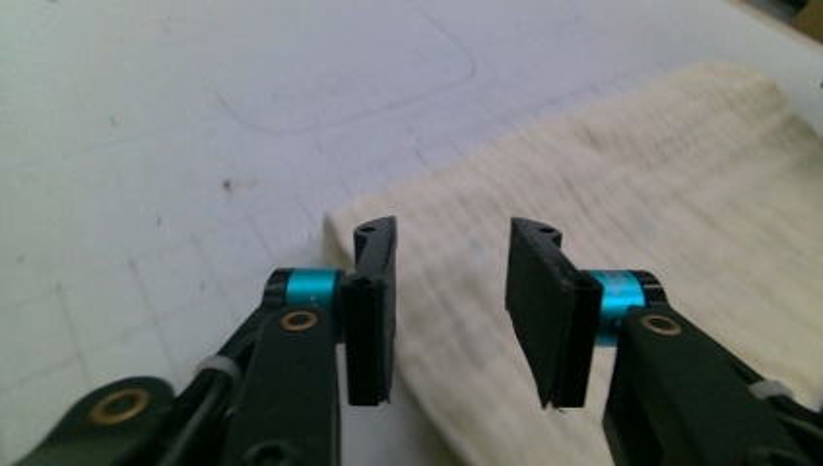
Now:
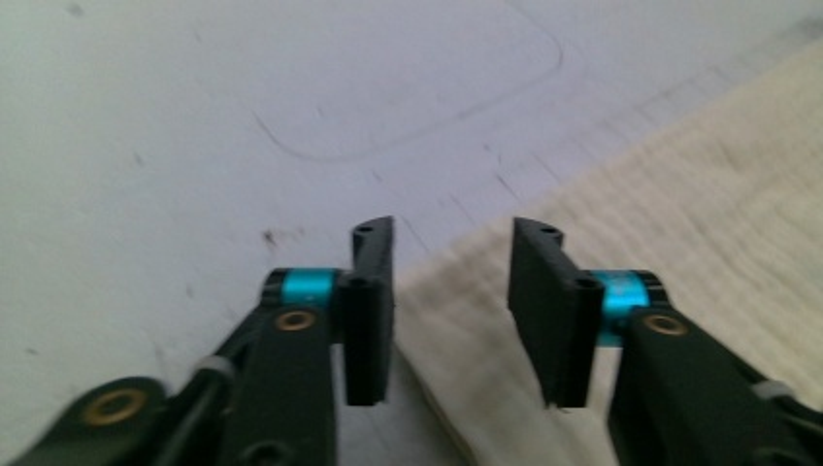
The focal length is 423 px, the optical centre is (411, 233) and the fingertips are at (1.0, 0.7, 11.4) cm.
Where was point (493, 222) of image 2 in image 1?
[409, 183]
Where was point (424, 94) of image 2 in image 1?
[360, 88]
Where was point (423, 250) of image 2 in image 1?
[353, 200]
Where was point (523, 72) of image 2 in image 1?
[442, 78]
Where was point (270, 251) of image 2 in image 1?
[228, 196]
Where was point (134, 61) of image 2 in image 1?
[110, 44]
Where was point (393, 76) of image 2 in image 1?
[335, 73]
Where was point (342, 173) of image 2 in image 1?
[290, 142]
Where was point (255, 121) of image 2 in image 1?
[217, 99]
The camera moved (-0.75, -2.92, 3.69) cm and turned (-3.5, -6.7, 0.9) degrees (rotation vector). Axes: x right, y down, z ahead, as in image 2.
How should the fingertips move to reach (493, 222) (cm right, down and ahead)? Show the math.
In image 1: (409, 183)
Lens distortion: small
With the camera's turn undone = (409, 183) rotated by (3.5, 6.7, -0.9) degrees = (458, 156)
Shift in y = 156 − 222 = -66 px
Pixels from centre = 156 − 233 = -77 px
Depth = (focal length × move down − pixels from centre × move ahead) / shift = (423 × (-2.92) − (-77) × 3.69) / (-66) = (-1235.16 − (-284.13)) / (-66) = -951.03 / (-66) = 14.4 cm
Right of the camera = (x − centre x) × depth / focal length = (493 − 411) × 14.4 / 423 = 2.8 cm
Down from the camera = (y − centre y) × depth / focal length = (222 − 233) × 14.4 / 423 = -0.4 cm
From the fingertips = (right, down, depth) − fingertips = (2.8, -0.4, 14.4) − (1.0, 0.7, 11.4) = (1.8, -1.1, 3.0) cm
Between the fingers? no
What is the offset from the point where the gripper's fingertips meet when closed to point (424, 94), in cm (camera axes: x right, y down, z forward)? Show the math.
In image 1: (360, 88)
Lens distortion: small
With the camera's turn undone = (360, 88) rotated by (3.5, 6.7, -0.9) degrees = (407, 60)
Shift in y = 60 − 94 = -34 px
Pixels from centre = 60 − 233 = -173 px
Depth = (focal length × move down − pixels from centre × move ahead) / shift = (423 × (-2.92) − (-173) × 3.69) / (-34) = (-1235.16 − (-638.37)) / (-34) = -596.79 / (-34) = 17.6 cm
Right of the camera = (x − centre x) × depth / focal length = (424 − 411) × 17.6 / 423 = 0.5 cm
Down from the camera = (y − centre y) × depth / focal length = (94 − 233) × 17.6 / 423 = -5.8 cm
From the fingertips = (right, down, depth) − fingertips = (0.5, -5.8, 17.6) − (1.0, 0.7, 11.4) = (-0.5, -6.5, 6.2) cm
Between the fingers? no
